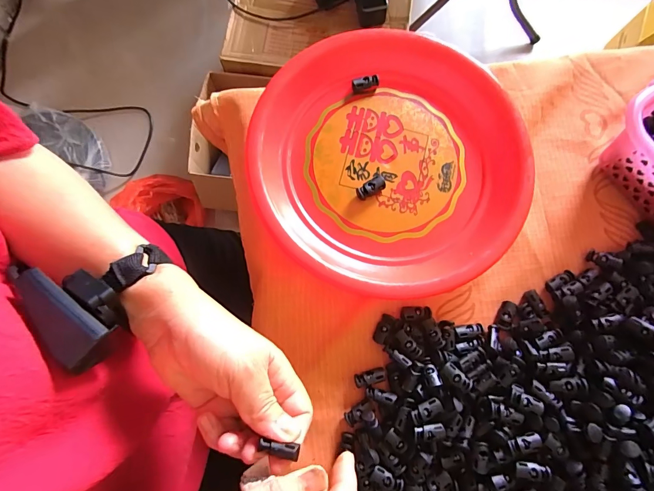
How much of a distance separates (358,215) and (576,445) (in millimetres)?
259

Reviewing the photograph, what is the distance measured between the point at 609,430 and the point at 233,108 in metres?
0.438

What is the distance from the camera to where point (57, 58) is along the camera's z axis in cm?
100.0

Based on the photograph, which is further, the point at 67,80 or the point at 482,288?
the point at 67,80

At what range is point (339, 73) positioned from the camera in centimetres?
36.6

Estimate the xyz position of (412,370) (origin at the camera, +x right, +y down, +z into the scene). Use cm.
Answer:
(7.3, 10.7, 31.0)

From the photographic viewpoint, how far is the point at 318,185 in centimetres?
34.8

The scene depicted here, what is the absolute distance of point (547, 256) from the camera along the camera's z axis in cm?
35.8

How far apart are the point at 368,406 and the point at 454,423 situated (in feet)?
0.234

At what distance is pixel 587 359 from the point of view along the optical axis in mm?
308

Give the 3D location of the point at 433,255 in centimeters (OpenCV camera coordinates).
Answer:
(9.8, 0.9, 33.2)

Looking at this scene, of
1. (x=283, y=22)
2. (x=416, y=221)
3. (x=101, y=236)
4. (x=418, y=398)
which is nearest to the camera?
(x=101, y=236)

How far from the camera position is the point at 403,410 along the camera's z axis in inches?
12.01

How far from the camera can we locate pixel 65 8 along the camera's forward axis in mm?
1010

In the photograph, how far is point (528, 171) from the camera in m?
0.330

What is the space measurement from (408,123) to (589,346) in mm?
260

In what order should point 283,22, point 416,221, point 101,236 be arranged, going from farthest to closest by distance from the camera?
1. point 283,22
2. point 416,221
3. point 101,236

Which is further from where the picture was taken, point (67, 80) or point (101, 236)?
point (67, 80)

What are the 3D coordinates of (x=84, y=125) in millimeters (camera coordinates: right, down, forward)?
(-597, -294, 889)

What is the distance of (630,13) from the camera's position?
0.890 m

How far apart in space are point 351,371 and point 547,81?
36.5 centimetres

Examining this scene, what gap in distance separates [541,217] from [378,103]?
0.202m

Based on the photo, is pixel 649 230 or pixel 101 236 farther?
pixel 649 230
